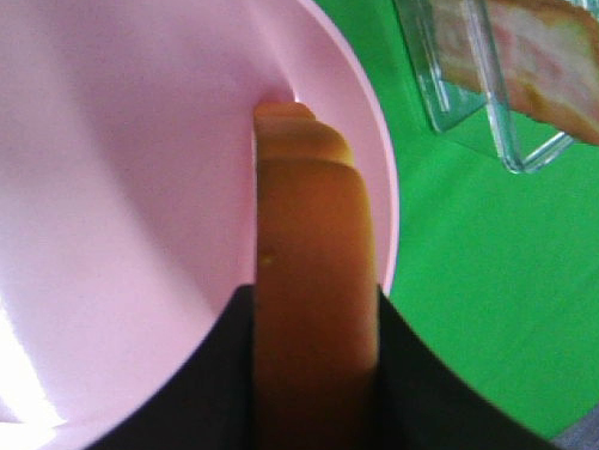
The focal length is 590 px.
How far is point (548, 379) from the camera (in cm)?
34.9
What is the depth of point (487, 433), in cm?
6.9
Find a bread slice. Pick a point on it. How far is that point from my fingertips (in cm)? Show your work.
Where the fingertips would meet: pixel (303, 326), depth ~ 12.1 cm
Bread slice: pixel (315, 310), depth ~ 8.1 cm
Forward = object depth - fingertip depth = 8.1 - 12.1 = -4.0 cm
Right of the fingertips ~ 0.2 cm
Down from the fingertips ~ -1.3 cm
Total distance = sqrt(forward**2 + right**2 + down**2) = sqrt((-4.0)**2 + 0.2**2 + (-1.3)**2) = 4.2 cm
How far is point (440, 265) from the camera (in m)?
0.282
